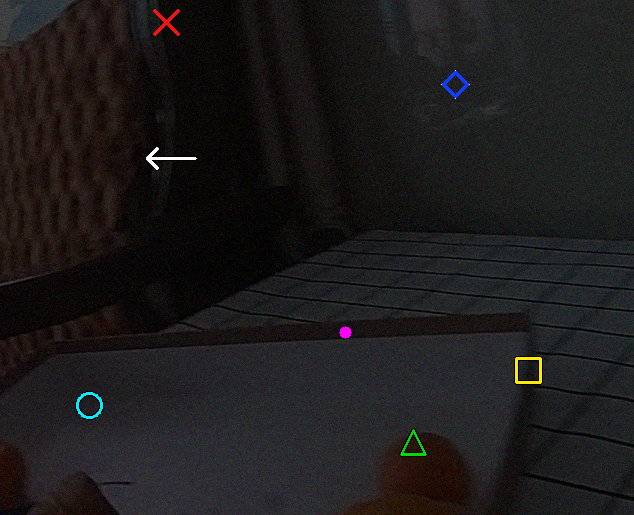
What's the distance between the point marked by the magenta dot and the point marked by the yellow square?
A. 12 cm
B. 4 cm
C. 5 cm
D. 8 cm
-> A. 12 cm
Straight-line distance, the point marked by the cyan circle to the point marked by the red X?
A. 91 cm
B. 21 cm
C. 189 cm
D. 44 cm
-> D. 44 cm
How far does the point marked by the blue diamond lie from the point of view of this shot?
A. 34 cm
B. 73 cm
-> B. 73 cm
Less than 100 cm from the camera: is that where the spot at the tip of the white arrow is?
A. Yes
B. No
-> A. Yes
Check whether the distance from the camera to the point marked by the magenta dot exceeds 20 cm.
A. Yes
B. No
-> A. Yes
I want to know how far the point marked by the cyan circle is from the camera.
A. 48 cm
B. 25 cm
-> A. 48 cm
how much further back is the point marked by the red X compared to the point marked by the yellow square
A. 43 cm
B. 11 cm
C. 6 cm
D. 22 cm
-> A. 43 cm
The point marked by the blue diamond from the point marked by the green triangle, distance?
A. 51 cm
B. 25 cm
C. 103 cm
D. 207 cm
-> A. 51 cm
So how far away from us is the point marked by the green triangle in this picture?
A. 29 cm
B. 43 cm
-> A. 29 cm
